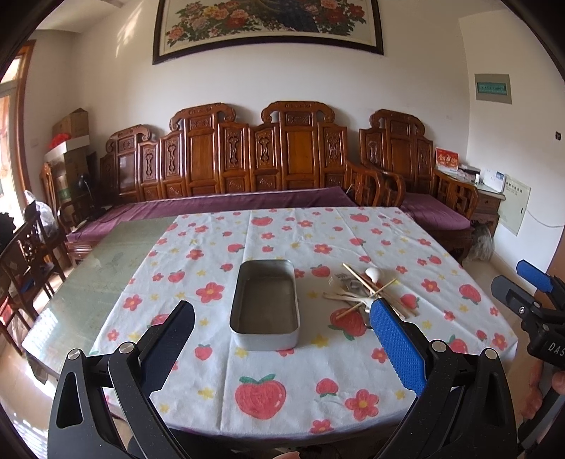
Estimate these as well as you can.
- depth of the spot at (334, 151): 1.4 meters
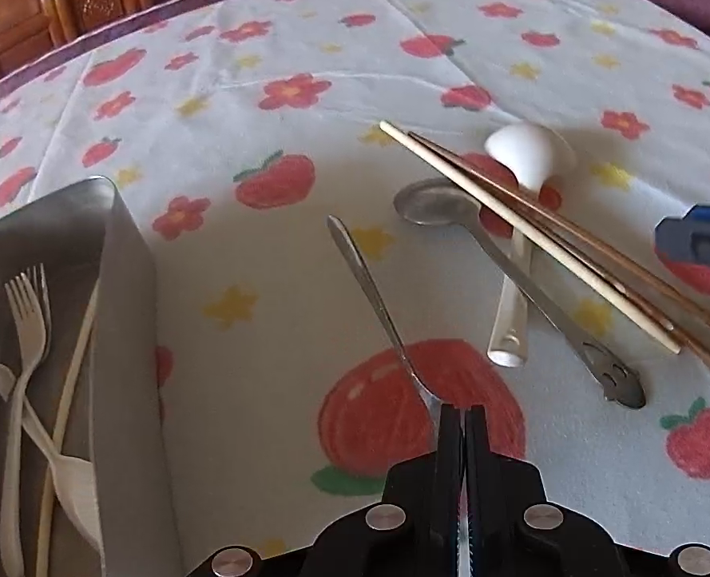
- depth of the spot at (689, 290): 0.2 meters
